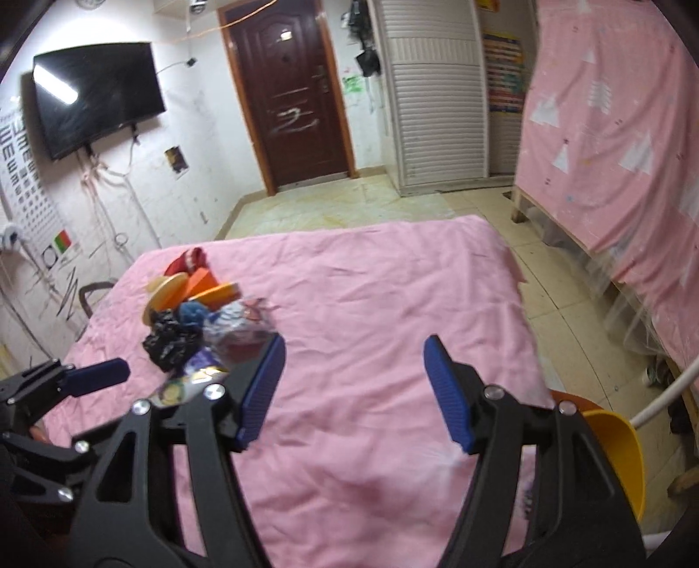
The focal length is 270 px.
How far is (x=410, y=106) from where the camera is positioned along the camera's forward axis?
154.7 centimetres

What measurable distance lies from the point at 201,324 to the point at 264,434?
125 millimetres

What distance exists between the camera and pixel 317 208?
6.887ft

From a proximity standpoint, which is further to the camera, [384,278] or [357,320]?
[384,278]

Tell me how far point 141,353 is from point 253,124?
2429 mm

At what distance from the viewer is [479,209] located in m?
1.723

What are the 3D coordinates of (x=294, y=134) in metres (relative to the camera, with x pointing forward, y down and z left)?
(2.191, -1.296, 0.547)

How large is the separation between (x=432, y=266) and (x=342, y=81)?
7.655 ft

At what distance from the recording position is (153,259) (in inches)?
14.46

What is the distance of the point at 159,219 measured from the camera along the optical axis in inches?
48.25

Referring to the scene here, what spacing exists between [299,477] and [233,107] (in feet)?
8.626

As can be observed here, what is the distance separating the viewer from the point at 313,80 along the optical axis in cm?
187.5

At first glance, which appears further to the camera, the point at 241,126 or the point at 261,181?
the point at 261,181

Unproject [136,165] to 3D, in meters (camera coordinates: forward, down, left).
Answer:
(1.007, -0.594, 1.180)

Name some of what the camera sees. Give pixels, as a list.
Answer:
- yellow bin (612,455)

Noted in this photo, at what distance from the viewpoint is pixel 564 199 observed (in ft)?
3.268

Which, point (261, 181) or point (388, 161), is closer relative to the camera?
point (388, 161)

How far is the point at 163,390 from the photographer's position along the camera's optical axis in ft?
0.526
